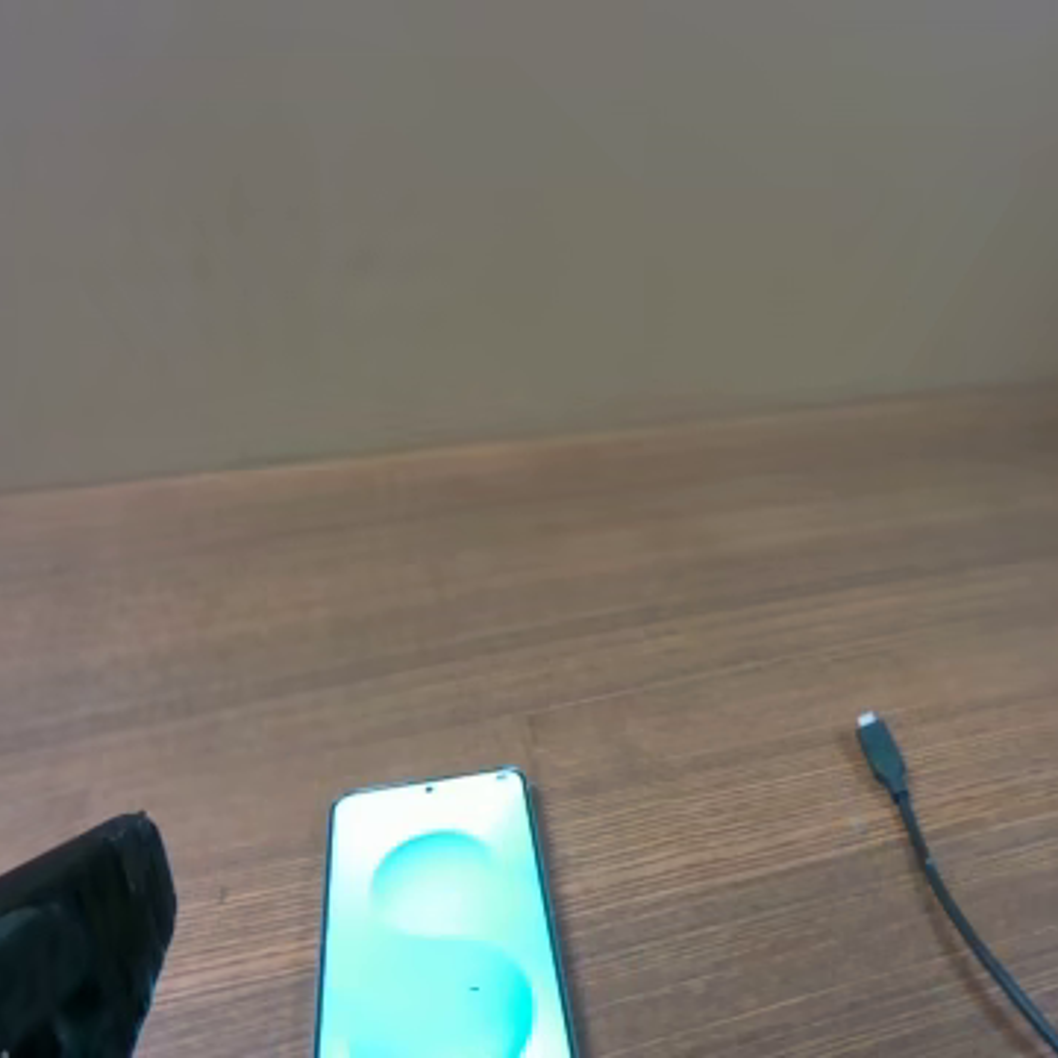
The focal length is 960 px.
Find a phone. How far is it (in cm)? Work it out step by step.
Location: (445, 971)
Opposite edges: (324, 912), (551, 912)
Size in pixels = 551 - 324 = 227 px
Actual size: about 7.0 cm
Depth = focal length * actual size / size in pixels = 960 * 7.0 / 227 = 29.6 cm
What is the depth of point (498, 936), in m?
0.29
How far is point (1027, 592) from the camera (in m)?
0.48
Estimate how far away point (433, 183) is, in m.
0.55
